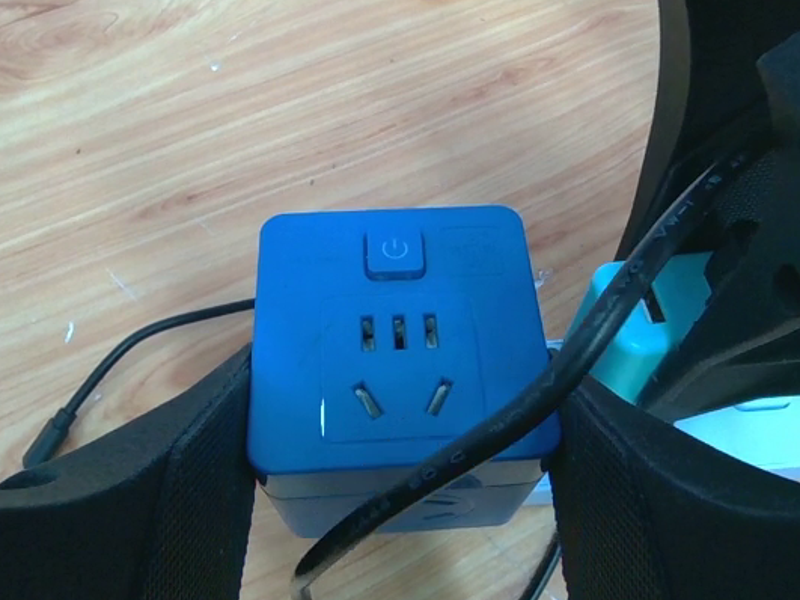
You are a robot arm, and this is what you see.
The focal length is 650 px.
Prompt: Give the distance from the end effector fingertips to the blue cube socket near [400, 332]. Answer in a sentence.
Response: The distance from the fingertips to the blue cube socket near [400, 332] is 20 mm.

